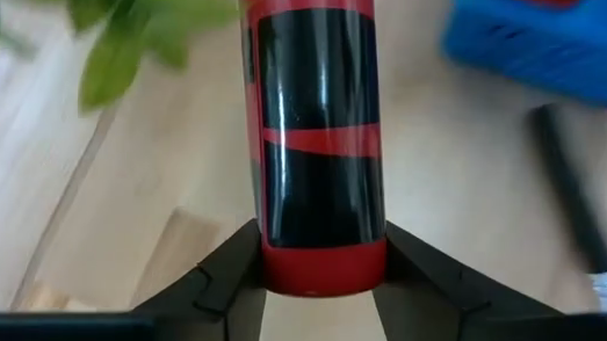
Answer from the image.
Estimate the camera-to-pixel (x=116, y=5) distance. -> About 6.7 inches
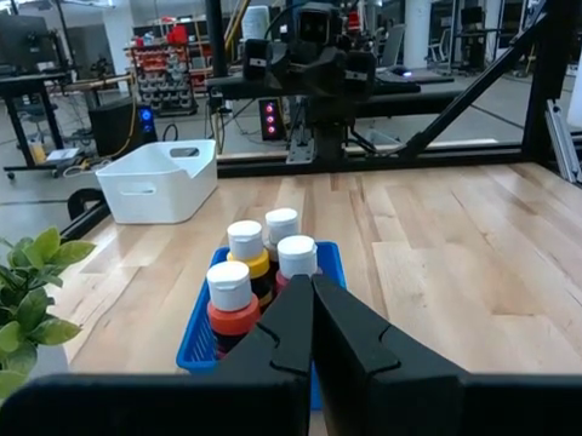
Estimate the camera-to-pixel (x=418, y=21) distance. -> About 168.1 inches
